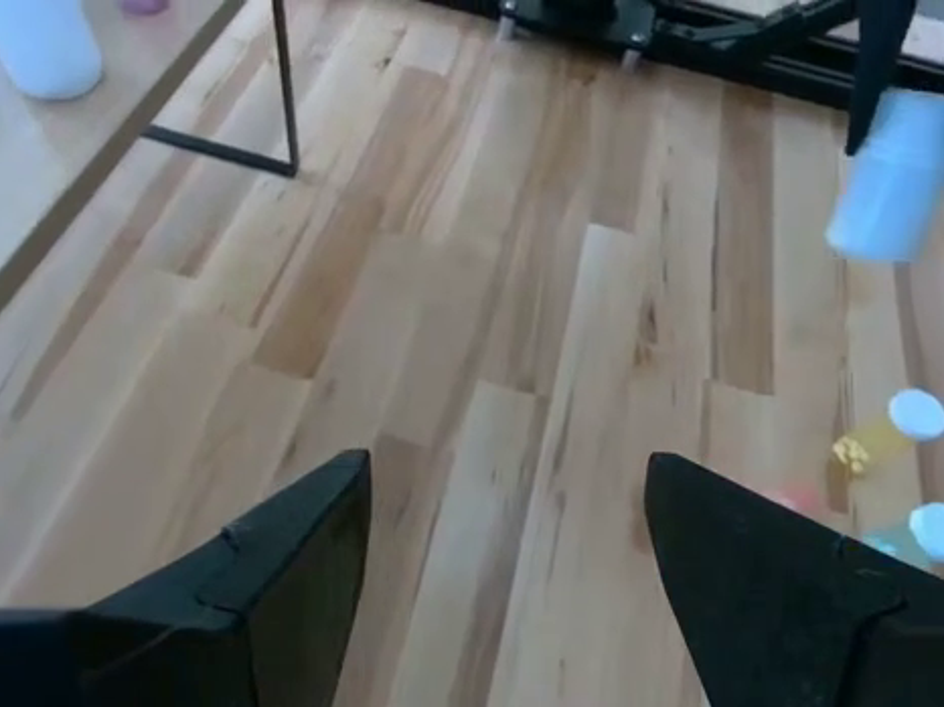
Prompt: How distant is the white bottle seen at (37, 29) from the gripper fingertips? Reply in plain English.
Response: Measured at the fingertips, my distance to the white bottle seen at (37, 29) is 24.8 cm.

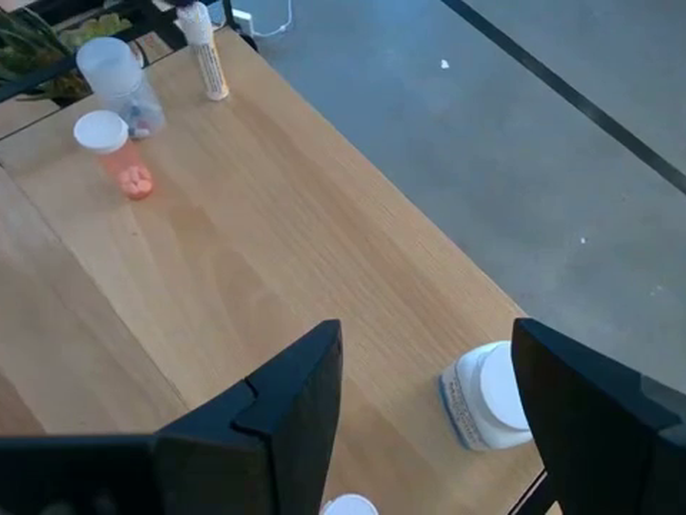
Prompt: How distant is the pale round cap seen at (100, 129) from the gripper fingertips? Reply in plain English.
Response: Measured at the fingertips, my distance to the pale round cap seen at (100, 129) is 25.0 cm.

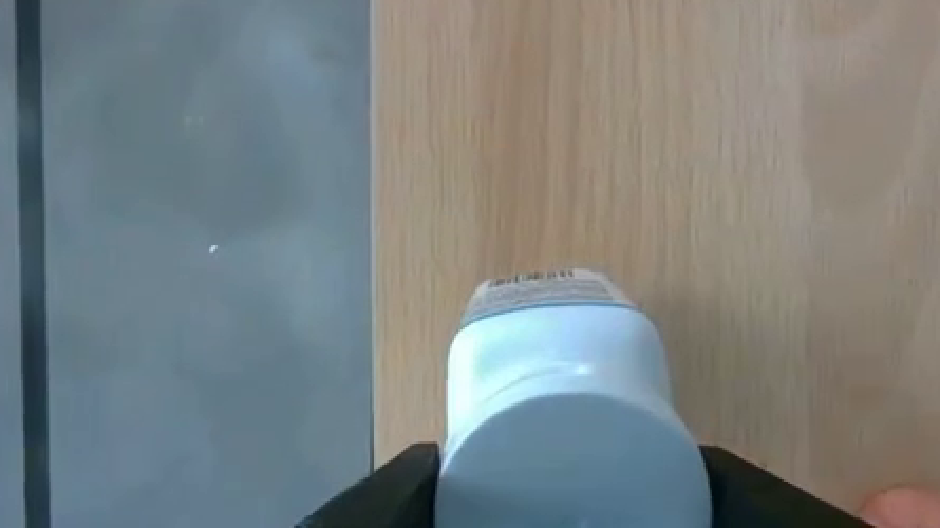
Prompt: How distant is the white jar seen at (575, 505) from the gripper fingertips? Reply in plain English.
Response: Measured at the fingertips, my distance to the white jar seen at (575, 505) is 1.9 cm.

